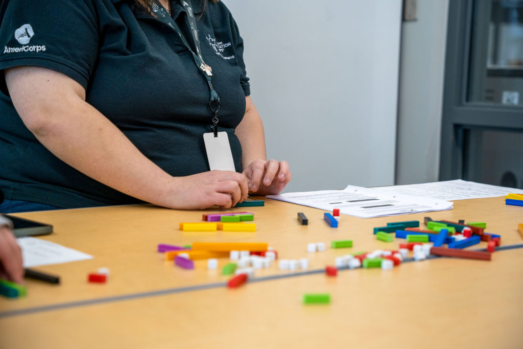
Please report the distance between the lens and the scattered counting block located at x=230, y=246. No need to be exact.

1.1 meters

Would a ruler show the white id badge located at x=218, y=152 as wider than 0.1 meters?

no

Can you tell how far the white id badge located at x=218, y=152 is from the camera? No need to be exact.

1.5 meters

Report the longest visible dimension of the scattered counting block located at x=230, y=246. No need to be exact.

0.1 meters

